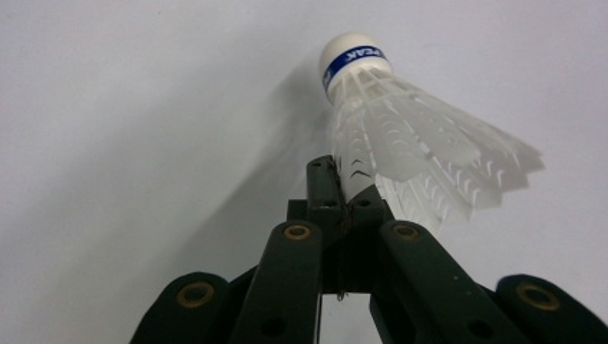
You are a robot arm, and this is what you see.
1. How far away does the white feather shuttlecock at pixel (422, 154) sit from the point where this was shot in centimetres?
9.2
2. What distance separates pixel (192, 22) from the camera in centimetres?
15.1
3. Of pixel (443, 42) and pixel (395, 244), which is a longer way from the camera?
pixel (443, 42)
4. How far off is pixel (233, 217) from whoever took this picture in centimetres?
13.3
